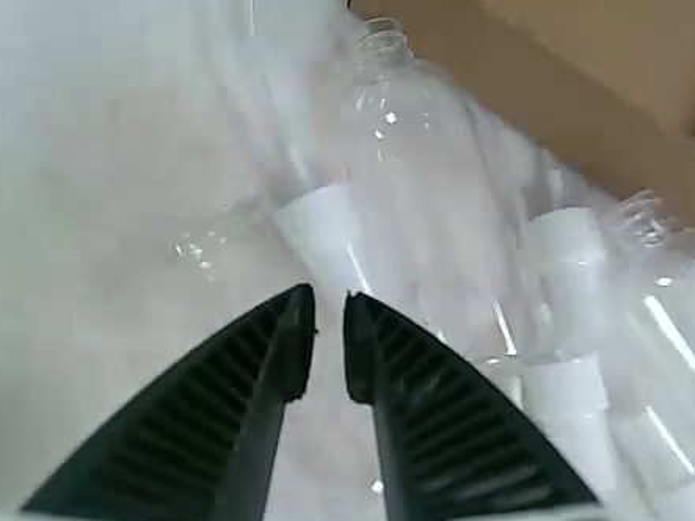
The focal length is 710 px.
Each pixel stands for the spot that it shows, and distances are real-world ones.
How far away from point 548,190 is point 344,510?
0.128 meters

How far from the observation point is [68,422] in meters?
0.221

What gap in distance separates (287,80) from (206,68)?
2.8cm

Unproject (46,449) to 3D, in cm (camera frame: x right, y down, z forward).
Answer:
(-9.1, 5.7, 21.9)

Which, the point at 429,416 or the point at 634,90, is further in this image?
the point at 634,90

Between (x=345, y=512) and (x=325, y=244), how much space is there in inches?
3.29

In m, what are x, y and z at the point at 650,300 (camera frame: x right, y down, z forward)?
(0.105, 0.014, 0.244)

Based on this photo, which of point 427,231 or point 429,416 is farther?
point 427,231

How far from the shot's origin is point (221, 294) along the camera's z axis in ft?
0.758

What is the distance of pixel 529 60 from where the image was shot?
0.723 ft

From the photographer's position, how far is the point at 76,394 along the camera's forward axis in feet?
0.729

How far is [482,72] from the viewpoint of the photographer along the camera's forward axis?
24.3cm

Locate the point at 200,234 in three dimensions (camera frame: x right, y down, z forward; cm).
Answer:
(-4.8, -0.9, 23.3)

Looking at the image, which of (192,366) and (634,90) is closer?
(192,366)

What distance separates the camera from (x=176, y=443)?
0.318ft

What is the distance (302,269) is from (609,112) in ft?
0.362

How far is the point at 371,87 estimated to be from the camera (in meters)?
0.254

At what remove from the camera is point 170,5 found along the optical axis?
0.249m

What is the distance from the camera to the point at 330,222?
23.0cm

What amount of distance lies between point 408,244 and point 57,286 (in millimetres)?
114
